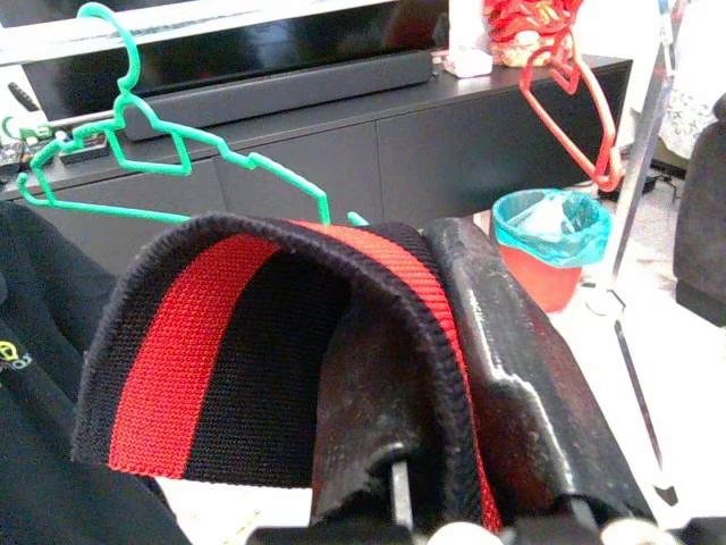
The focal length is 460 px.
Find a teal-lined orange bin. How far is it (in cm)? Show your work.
Pixel: (550, 233)
Edge pixels: (498, 200), (582, 265)
Span in the image = sqrt((582 - 498)^2 + (265 - 200)^2) = 106 px
Real span ≈ 26.3 cm
Distance from the camera = focal length * real span / span in the image = 460 * 26.3 / 106 = 114.1 cm
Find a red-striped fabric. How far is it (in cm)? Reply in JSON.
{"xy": [165, 388], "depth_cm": 7.7}
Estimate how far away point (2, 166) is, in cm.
90.9
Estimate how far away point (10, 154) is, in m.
0.962
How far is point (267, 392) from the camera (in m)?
0.086
